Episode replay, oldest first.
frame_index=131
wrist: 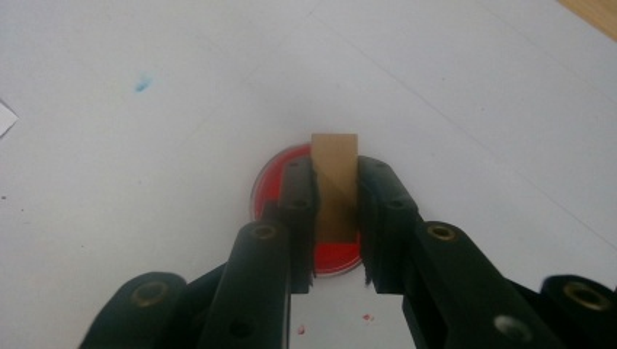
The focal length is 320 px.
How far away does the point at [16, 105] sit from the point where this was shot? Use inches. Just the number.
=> 7.4
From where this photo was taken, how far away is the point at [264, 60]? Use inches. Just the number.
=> 8.5
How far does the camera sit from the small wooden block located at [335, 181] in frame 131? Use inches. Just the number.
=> 3.9
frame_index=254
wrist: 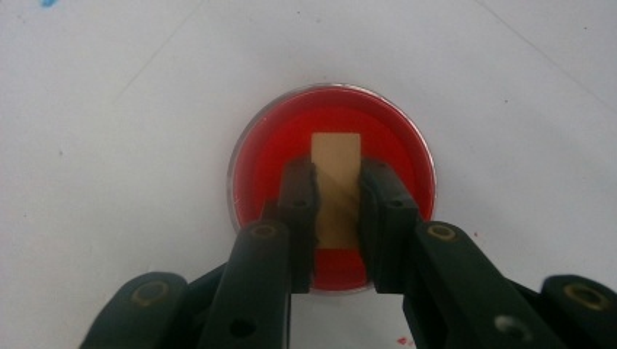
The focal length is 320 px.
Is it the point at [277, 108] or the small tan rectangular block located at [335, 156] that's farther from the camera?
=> point at [277, 108]
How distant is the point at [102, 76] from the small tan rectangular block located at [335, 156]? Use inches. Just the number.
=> 4.0
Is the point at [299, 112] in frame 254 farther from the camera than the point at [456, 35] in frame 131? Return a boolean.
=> false
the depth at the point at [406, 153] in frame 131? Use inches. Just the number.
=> 8.4
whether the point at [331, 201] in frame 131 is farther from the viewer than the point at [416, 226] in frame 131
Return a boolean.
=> true
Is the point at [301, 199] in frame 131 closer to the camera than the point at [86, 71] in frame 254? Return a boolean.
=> true
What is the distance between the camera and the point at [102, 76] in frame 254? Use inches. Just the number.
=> 5.0
